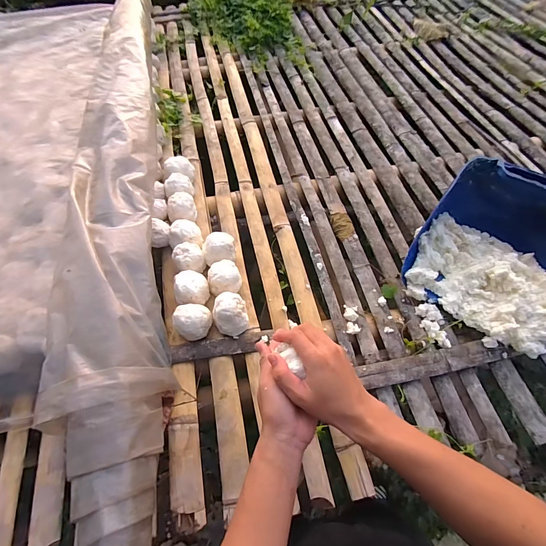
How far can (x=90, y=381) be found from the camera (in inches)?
18.57

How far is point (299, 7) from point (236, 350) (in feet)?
5.201

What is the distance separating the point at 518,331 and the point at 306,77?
105.8 centimetres

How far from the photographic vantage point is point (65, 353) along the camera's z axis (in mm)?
508

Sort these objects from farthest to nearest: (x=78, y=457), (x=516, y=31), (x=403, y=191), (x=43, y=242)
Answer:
(x=516, y=31)
(x=403, y=191)
(x=43, y=242)
(x=78, y=457)

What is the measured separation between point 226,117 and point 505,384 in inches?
40.84

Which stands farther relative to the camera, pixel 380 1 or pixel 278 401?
pixel 380 1

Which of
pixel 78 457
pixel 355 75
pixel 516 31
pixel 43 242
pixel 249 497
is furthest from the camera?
pixel 516 31

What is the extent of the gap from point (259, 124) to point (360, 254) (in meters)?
0.579

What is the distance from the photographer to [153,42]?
1250mm

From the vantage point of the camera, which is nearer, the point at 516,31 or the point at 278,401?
the point at 278,401

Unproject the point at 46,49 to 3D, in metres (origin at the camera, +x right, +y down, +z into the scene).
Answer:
(-0.877, -0.865, 1.250)

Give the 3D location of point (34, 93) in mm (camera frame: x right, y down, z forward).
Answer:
(-770, -579, 1042)

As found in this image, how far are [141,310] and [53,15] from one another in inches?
58.64

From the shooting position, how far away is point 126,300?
0.567 meters

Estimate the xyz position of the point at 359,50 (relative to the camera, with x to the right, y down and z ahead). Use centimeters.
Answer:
(34.3, -87.9, 127.5)

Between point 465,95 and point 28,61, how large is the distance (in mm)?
1532

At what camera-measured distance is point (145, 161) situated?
766mm

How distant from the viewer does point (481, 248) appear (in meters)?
0.694

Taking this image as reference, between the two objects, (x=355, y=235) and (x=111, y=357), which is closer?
(x=111, y=357)

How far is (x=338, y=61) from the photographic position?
122.7cm

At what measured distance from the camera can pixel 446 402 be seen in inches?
22.98

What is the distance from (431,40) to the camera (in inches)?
51.10
